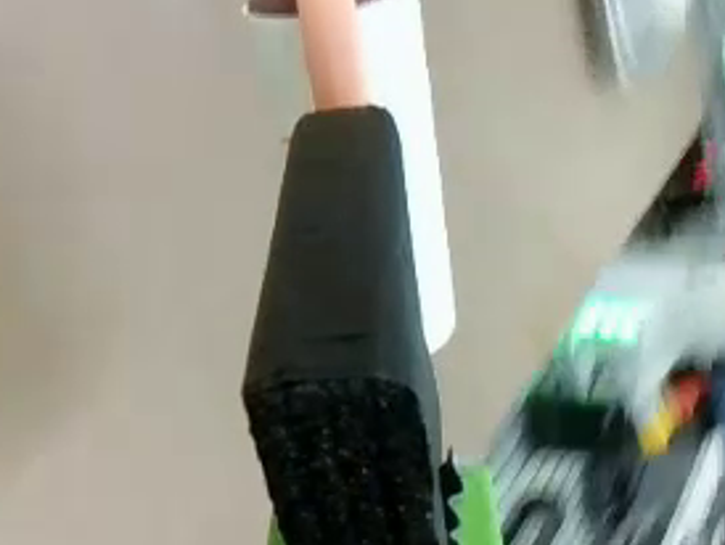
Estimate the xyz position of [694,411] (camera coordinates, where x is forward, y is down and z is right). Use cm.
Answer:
(142.2, 21.6, 52.0)

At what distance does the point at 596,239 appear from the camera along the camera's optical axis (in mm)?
788

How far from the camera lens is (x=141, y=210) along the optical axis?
36.2cm

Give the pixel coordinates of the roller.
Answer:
(379, 138)

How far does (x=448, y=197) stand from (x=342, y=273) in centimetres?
46.0

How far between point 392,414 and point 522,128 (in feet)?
1.924

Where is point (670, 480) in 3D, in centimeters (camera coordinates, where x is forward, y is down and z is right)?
(136.3, 31.1, 46.4)

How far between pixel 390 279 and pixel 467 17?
508mm

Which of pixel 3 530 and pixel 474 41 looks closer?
pixel 3 530

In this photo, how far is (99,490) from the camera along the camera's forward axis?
342mm

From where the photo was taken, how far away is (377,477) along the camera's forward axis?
0.336 ft

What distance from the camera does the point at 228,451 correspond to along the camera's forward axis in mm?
404

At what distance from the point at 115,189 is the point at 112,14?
0.067 m

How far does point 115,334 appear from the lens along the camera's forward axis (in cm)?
35.0

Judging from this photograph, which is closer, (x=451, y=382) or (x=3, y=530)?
(x=3, y=530)

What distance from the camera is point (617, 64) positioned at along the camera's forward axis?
0.795 meters

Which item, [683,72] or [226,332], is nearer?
[226,332]

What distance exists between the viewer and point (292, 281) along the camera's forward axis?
0.113m
